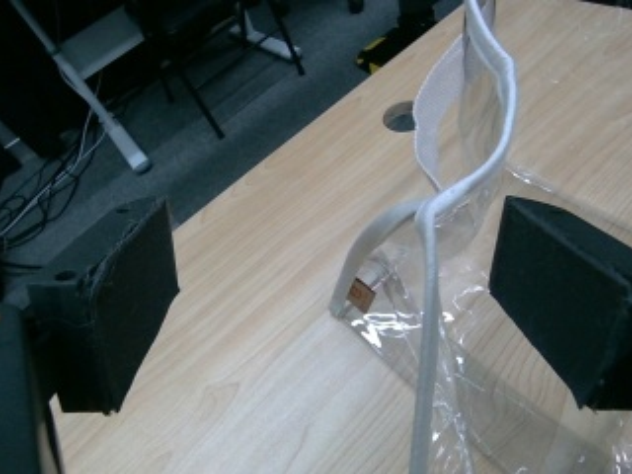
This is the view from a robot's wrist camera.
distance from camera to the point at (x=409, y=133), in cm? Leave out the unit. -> 43.7
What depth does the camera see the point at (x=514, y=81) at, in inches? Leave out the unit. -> 6.5
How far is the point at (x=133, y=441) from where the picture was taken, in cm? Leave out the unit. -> 32.1
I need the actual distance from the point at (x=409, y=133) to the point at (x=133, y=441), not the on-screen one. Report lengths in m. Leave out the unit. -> 0.369
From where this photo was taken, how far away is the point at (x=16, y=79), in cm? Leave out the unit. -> 170.1
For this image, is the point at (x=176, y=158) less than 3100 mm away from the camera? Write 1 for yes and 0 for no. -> 1
